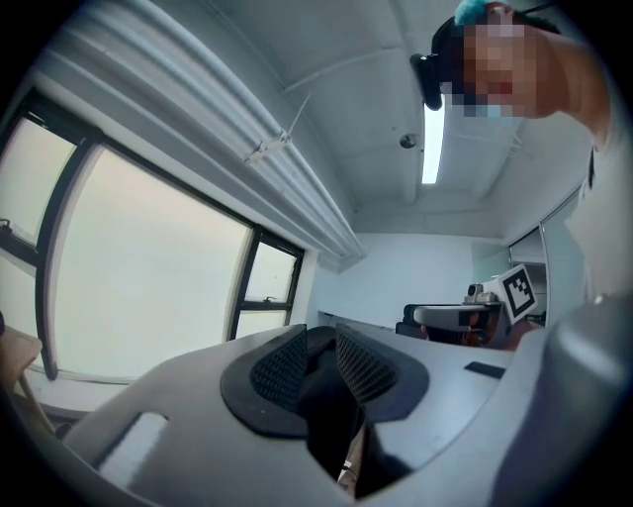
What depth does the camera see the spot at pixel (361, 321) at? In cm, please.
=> 236.0 centimetres
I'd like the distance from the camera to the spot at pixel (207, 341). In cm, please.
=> 111.9 centimetres
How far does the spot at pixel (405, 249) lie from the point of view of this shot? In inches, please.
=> 98.3 inches
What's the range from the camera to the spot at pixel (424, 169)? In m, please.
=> 1.448 metres
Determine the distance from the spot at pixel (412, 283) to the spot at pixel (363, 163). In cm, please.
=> 217.4 centimetres
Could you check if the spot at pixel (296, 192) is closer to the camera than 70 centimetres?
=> no
